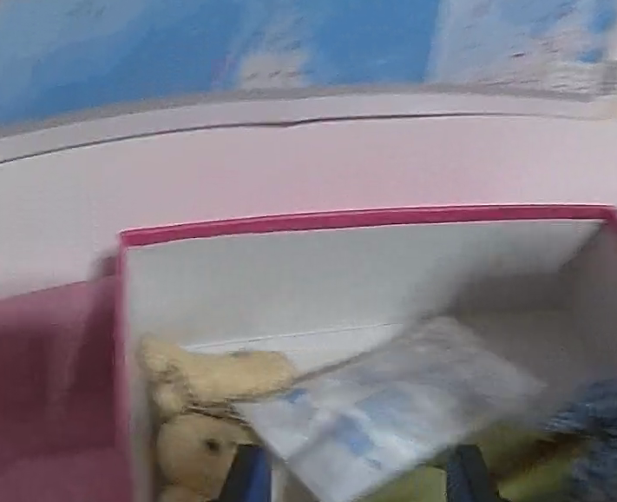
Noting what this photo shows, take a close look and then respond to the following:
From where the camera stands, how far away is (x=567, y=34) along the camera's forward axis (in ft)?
0.929

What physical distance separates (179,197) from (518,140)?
0.705 feet

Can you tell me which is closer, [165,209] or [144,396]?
[144,396]

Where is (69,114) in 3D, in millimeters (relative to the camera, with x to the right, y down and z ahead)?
(-115, -68, 235)

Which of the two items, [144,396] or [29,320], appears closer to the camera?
[144,396]

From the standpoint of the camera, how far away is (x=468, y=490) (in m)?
0.088

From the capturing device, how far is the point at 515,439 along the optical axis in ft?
0.721

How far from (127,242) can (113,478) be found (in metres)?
0.125

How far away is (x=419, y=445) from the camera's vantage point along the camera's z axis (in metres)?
0.219

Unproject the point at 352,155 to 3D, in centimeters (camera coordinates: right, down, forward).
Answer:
(2.5, -5.5, 30.3)

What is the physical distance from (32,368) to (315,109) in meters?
0.214

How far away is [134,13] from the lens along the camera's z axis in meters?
0.215

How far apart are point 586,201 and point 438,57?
196mm

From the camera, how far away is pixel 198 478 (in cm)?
20.9

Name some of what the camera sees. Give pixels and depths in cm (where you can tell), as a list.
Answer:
- clear plastic packet [396,412]
- pink box [352,221]: 26.3 cm
- plush bear [196,425]: 22.4 cm

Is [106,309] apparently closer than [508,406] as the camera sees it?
No

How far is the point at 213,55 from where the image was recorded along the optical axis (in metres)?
0.241

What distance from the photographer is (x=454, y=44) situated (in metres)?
0.272
